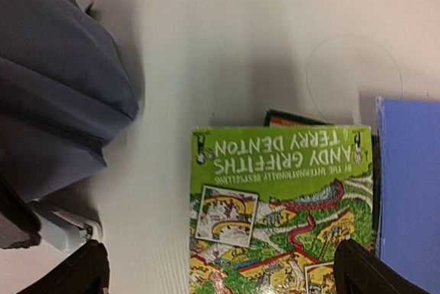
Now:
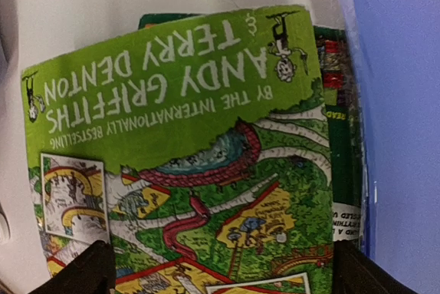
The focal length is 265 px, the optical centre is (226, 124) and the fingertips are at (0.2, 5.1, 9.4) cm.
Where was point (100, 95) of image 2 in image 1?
[261, 157]
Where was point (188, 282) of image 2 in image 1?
[295, 264]
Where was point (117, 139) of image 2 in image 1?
[270, 183]
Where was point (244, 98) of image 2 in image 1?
[339, 169]
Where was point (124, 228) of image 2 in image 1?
[263, 233]
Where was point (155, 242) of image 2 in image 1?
[281, 241]
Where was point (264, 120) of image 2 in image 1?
[346, 180]
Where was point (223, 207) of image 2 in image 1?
[323, 220]
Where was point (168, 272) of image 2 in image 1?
[284, 259]
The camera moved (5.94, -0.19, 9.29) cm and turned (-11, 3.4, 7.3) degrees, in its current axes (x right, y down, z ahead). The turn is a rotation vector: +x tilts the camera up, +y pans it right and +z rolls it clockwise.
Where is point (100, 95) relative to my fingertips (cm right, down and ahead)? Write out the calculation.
Same point in image 1: (261, 157)
Lens distortion: large, but it mostly cancels out here
With the camera's turn undone = (261, 157) rotated by (11, -3.4, -7.3) degrees = (246, 102)
Parallax in x = 246 - 100 = 146 px
Pixels from centre = 246 - 226 = 20 px
Depth = (focal length * move right - pixels from centre * move ahead) / parallax = (265 * 5.94 - 20 * 9.29) / 146 = (1574.1 - 185.8) / 146 = 1388.3 / 146 = 9.5 cm
Right of the camera ≈ -4.9 cm
Down from the camera ≈ -1.1 cm
From the fingertips = (right, down, depth) - fingertips = (-4.9, -1.1, 9.5) - (0.2, 5.1, 9.4) = (-5.1, -6.2, 0.1) cm
Is that point where the fingertips would close? no
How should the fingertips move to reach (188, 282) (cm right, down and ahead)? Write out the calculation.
Same point in image 1: (295, 264)
Lens distortion: too large to triangulate
Depth ≈ 8.8 cm
Right of the camera ≈ -1.5 cm
Down from the camera ≈ 6.0 cm
From the fingertips = (right, down, depth) - fingertips = (-1.5, 6.0, 8.8) - (0.2, 5.1, 9.4) = (-1.7, 0.9, -0.6) cm
Is that point where the fingertips would close? yes
